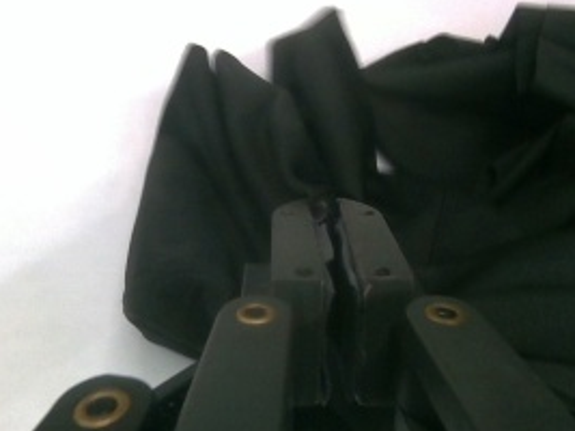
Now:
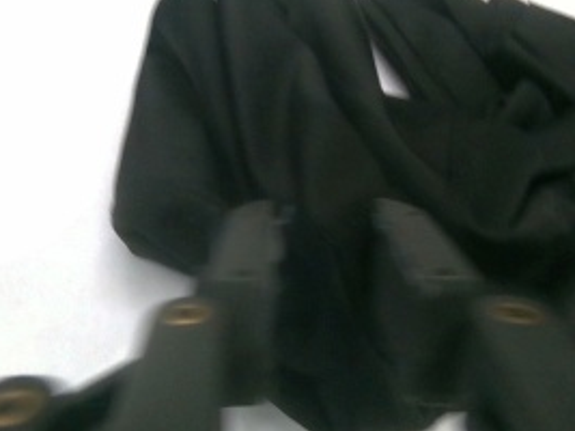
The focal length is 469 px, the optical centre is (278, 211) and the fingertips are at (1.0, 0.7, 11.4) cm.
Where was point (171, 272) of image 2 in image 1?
[179, 357]
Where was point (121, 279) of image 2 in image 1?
[134, 364]
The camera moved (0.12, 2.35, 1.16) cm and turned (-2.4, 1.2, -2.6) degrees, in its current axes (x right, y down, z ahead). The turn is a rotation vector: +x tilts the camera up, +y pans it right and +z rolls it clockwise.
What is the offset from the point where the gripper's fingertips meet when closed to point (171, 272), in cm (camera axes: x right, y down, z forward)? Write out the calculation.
Same point in image 1: (179, 357)
Lens distortion: small
Corrected for the turn = (179, 357) rotated by (2.4, -1.2, 2.6) degrees = (164, 332)
Shift in y = 332 − 272 = 60 px
Pixels from centre = 332 − 211 = 121 px
Depth = (focal length × move down − pixels from centre × move ahead) ÷ shift = (469 × 2.35 − 121 × 1.16) ÷ 60 = (1102.15 − 140.36) ÷ 60 = 961.79 ÷ 60 = 16.0 cm
Right of the camera = (x − centre x) × depth ÷ focal length = (171 − 278) × 16.0 ÷ 469 = -3.7 cm
Down from the camera = (y − centre y) × depth ÷ focal length = (272 − 211) × 16.0 ÷ 469 = 2.1 cm
Offset = (right, down, depth) − fingertips = (-3.7, 2.1, 16.0) − (1.0, 0.7, 11.4) = (-4.7, 1.4, 4.6) cm
Would the fingertips close on that exact spot? no
